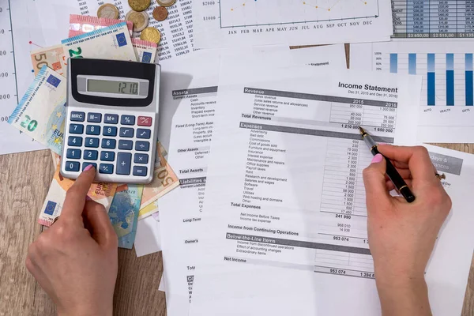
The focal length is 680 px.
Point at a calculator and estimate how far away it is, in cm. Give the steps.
Pixel: (111, 120)
Edges: (110, 182), (113, 60)
Apparent size = √((113 - 110)² + (182 - 60)²) = 122 px
Physical size ≈ 14.2 cm
Depth = focal length · physical size / apparent size = 680 · 14.2 / 122 = 79.1 cm
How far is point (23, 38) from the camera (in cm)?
83.1
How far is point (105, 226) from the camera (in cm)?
78.3
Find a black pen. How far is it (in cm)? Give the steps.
Pixel: (389, 168)
Edges: (359, 126), (412, 201)
Apparent size = √((412 - 359)² + (201 - 126)²) = 92 px
Physical size ≈ 10.1 cm
Depth = focal length · physical size / apparent size = 680 · 10.1 / 92 = 74.7 cm
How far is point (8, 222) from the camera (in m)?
0.822
